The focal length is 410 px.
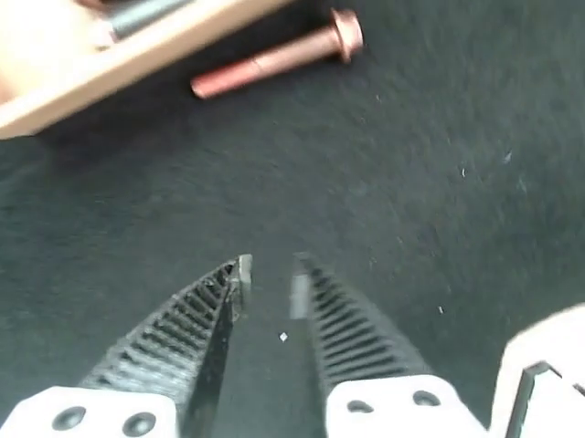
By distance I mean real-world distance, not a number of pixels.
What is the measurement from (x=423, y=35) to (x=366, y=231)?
0.296 feet

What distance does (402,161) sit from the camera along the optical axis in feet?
0.629

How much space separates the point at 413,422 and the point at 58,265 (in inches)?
7.00

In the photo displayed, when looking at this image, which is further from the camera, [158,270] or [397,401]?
[158,270]

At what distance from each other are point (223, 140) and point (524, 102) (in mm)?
137

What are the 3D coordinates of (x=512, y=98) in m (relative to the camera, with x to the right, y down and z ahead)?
(0.103, -0.051, 0.188)

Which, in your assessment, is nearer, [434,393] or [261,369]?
[434,393]

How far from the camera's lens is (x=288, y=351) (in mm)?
209

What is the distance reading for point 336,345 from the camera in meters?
0.092

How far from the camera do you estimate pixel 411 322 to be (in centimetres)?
21.0

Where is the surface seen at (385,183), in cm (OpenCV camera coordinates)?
(4.7, -1.3, 19.4)

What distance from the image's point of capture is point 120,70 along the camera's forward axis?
5.86 inches

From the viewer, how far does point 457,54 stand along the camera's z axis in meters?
0.183

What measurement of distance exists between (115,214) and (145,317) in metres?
0.052

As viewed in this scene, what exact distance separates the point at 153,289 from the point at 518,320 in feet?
0.597

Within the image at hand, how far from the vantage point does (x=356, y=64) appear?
0.183m

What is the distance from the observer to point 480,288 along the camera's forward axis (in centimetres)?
20.6

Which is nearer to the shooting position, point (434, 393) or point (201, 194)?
point (434, 393)

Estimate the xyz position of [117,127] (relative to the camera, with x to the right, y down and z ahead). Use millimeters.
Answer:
(-73, -37, 184)

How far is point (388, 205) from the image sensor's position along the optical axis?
0.642 feet

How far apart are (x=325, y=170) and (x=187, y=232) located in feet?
0.231
